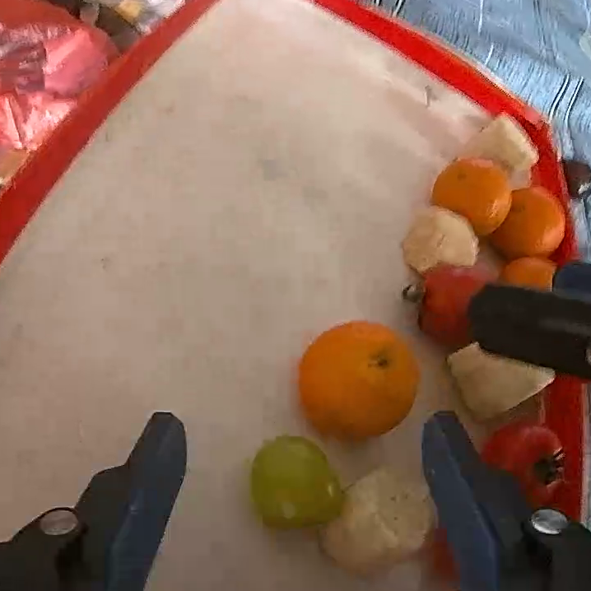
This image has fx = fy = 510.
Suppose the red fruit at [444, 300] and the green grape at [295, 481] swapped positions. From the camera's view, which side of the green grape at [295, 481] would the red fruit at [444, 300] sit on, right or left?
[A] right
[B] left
B
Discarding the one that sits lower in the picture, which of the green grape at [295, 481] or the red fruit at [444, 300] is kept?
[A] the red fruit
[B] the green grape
A
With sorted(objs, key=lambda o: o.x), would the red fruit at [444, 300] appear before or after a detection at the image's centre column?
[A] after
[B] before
A
